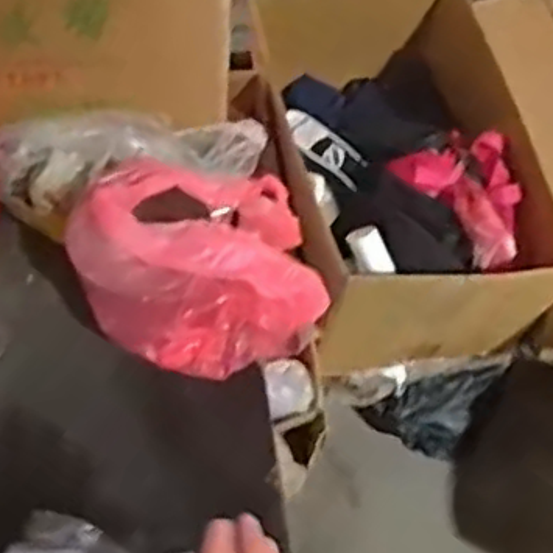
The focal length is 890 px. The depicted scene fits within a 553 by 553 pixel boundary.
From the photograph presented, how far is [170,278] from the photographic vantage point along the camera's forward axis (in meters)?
0.81

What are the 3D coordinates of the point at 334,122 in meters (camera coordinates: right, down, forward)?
(0.090, -0.241, 1.390)

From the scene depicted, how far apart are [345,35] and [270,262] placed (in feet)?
2.50

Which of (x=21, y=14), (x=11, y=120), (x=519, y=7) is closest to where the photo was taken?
(x=21, y=14)

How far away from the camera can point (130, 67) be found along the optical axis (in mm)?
944

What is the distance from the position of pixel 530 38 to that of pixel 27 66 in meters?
0.81

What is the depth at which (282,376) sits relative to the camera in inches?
46.56

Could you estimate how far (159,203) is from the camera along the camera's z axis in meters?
0.84

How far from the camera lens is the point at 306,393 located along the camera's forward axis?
1183mm

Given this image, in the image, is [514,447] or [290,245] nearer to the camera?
[290,245]

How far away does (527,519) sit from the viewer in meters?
1.86

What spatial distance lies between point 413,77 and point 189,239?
0.70 meters

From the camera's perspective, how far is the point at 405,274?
1154 millimetres

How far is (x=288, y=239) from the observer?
91.3 cm

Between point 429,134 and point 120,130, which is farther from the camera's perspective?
point 429,134

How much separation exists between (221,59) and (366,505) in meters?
0.85

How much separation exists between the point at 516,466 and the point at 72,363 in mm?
1275

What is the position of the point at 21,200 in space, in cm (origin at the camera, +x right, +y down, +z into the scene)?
(-27.5, -8.2, 94.2)

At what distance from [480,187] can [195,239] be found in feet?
1.87

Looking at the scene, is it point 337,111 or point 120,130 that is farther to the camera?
point 337,111

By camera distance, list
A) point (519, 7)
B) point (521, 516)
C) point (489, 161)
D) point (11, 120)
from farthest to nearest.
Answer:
point (521, 516) > point (519, 7) > point (489, 161) > point (11, 120)

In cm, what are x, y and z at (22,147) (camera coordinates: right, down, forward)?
(-26.6, -13.6, 91.6)

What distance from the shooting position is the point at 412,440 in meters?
1.56
